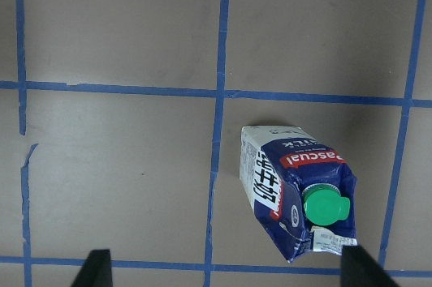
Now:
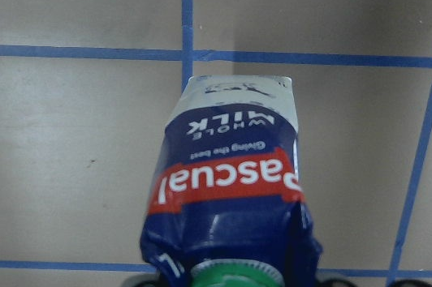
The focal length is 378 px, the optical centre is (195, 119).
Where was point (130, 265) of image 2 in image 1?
[165, 263]
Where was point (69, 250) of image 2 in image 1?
[117, 250]
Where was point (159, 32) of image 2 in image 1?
[200, 76]
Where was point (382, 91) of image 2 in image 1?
[365, 123]
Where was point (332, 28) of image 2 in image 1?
[326, 76]
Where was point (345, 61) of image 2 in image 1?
[336, 100]
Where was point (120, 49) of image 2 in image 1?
[170, 88]
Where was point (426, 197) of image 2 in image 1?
[403, 207]
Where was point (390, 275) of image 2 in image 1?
hidden
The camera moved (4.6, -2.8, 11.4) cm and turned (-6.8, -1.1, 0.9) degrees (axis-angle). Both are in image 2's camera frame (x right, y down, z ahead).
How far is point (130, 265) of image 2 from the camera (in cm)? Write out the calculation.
Same point in image 1: (165, 263)
Lens distortion: small
Corrected for the turn = (165, 263) rotated by (6.8, 1.1, -0.9) degrees = (175, 214)
Shift in y = 214 - 265 = -51 px
Pixels from centre = 214 - 119 = 95 px
Depth = (focal length * move down - pixels from centre * move ahead) / shift = (378 * (-2.8) - 95 * 11.4) / (-51) = (-1058.4 - 1083) / (-51) = -2141.4 / (-51) = 42.0 cm
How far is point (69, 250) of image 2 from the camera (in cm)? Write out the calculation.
Same point in image 1: (117, 250)
Lens distortion: small
Corrected for the turn = (117, 250) rotated by (6.8, 1.1, -0.9) degrees = (129, 202)
Shift in x = 129 - 69 = 60 px
Pixels from centre = 129 - 195 = -66 px
Depth = (focal length * move right - pixels from centre * move ahead) / shift = (378 * 4.6 - (-66) * 11.4) / 60 = (1738.8 - (-752.4)) / 60 = 2491.2 / 60 = 41.5 cm
